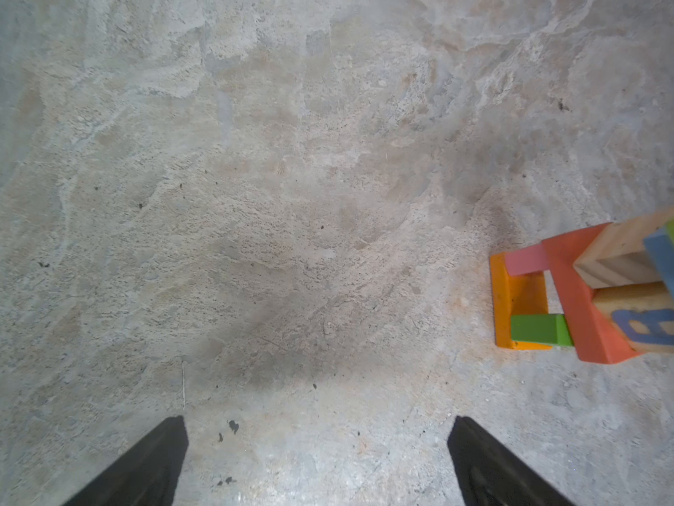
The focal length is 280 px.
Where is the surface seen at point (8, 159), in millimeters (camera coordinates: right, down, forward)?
(-192, -52, 156)

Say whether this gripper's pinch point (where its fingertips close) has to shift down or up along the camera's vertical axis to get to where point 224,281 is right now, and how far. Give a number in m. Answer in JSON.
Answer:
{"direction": "up", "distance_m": 0.039}

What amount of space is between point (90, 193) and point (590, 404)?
0.35 m

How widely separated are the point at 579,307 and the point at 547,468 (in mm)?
113

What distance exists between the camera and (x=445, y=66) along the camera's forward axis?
0.23 m

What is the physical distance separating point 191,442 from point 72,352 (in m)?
0.08

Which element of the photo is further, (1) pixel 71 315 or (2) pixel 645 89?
(2) pixel 645 89

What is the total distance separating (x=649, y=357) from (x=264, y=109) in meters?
0.32

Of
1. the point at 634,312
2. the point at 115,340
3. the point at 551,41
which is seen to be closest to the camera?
the point at 634,312

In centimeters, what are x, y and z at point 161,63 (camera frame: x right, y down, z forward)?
(-11.6, -11.6, 18.6)

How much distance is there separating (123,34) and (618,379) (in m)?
0.40

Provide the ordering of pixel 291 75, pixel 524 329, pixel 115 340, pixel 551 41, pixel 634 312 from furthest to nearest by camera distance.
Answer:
1. pixel 551 41
2. pixel 291 75
3. pixel 524 329
4. pixel 115 340
5. pixel 634 312

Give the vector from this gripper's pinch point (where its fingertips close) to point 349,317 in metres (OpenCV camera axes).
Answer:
(0.014, -0.017, 0.087)

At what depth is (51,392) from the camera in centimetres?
13.7

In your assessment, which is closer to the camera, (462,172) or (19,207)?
(19,207)

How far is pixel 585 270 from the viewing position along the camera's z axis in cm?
13.8

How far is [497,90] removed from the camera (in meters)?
0.24

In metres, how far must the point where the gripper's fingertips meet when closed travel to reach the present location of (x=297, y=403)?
0.08

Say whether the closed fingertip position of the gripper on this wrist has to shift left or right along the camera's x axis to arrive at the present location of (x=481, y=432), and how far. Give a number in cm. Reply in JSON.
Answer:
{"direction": "right", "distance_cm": 4.9}

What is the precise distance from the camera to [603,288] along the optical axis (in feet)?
0.46

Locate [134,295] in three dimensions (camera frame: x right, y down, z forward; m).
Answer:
(-0.117, 0.023, 0.155)

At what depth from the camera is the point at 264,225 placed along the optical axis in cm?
17.8

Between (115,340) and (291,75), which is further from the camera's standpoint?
(291,75)

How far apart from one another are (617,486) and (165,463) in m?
0.28

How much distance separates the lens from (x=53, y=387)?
138 millimetres

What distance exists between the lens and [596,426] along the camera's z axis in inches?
7.76

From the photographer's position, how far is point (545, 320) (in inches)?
6.28
